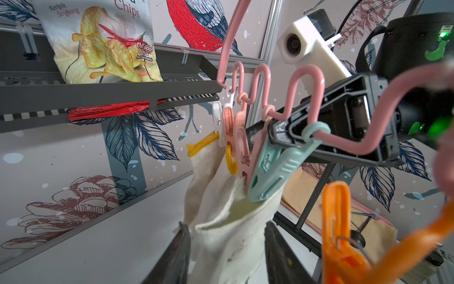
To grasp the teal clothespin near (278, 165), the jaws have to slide right.
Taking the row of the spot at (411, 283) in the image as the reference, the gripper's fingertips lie above it.
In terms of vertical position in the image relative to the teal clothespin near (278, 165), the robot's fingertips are further down.
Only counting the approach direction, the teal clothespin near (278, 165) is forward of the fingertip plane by 0.9in.
